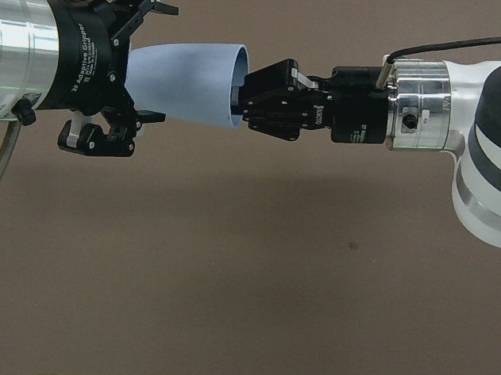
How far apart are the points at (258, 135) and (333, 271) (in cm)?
24.1
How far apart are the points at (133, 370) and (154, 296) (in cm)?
11.3
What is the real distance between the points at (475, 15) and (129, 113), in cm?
66.1
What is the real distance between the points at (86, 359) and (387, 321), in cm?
46.0
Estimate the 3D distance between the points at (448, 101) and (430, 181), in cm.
39.5
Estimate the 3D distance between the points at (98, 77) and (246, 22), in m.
0.544
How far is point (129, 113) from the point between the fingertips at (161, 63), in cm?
6.9
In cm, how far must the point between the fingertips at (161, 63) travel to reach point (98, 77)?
12.6
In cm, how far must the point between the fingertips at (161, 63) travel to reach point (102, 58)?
12.7
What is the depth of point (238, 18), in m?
0.873
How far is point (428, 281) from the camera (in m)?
0.837
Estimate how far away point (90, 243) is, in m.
0.839
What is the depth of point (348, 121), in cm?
50.1
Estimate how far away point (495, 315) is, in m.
0.830
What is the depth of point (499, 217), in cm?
43.0
